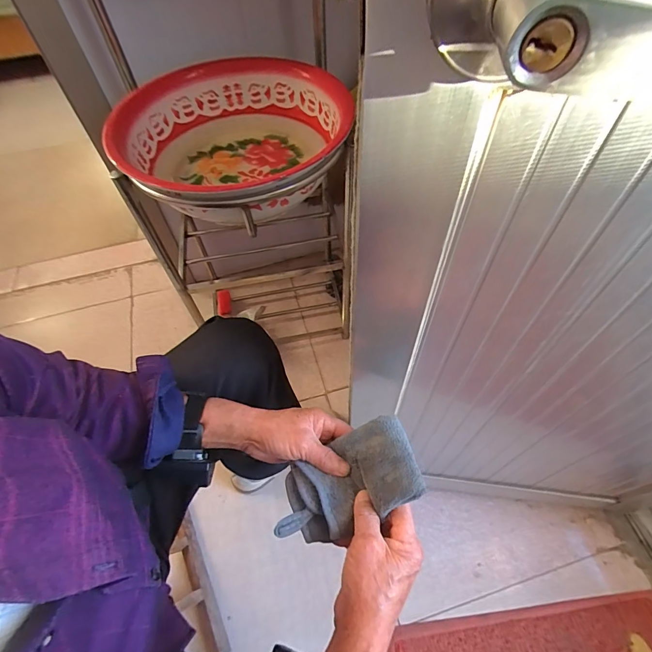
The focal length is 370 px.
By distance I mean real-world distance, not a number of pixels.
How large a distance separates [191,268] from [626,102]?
3.270 ft

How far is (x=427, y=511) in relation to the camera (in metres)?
0.819

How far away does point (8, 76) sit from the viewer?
2029 millimetres

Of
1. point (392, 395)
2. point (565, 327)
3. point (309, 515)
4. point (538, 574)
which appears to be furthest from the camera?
point (538, 574)

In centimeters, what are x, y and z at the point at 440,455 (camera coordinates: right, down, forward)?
(20.2, 23.0, 66.0)

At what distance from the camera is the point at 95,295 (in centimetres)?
120.3

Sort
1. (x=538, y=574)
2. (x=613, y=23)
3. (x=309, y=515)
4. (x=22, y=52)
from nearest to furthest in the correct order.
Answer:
(x=613, y=23)
(x=309, y=515)
(x=538, y=574)
(x=22, y=52)

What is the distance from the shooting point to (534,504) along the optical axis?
82.0cm

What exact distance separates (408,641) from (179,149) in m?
1.015

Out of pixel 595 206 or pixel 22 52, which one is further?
pixel 22 52

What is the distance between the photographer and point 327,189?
104.3cm

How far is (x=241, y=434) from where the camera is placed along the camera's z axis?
0.435m

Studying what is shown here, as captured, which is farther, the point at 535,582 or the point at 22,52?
the point at 22,52

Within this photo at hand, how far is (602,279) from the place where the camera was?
27.0 cm

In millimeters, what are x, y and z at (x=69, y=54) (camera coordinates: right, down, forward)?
(-448, -473, 651)

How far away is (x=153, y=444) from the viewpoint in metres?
0.395

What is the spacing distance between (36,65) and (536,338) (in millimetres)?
2773

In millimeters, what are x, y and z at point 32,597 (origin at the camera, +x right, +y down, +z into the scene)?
(-158, 147, 201)

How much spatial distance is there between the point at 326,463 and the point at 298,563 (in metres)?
0.502

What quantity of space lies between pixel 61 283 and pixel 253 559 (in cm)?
104.7

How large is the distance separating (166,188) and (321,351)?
25.65 inches

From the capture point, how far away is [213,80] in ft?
2.326

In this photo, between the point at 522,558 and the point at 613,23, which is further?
the point at 522,558
